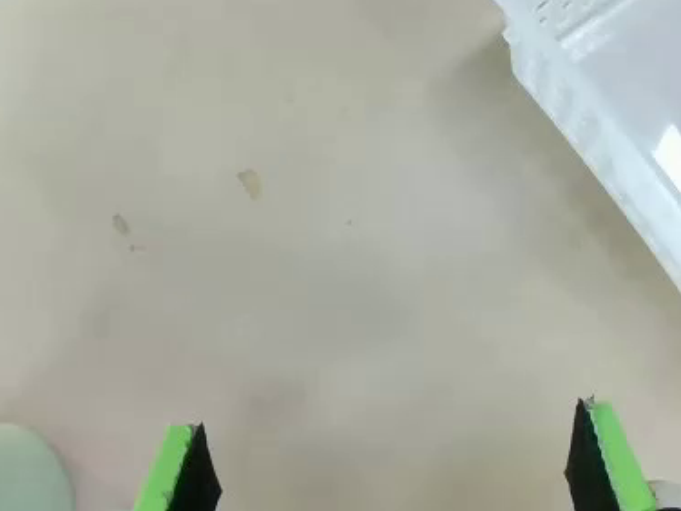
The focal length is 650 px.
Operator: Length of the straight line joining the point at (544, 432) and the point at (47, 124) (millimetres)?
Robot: 253
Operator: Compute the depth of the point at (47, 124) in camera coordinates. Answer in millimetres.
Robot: 281
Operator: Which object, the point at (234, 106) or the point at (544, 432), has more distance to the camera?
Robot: point at (234, 106)
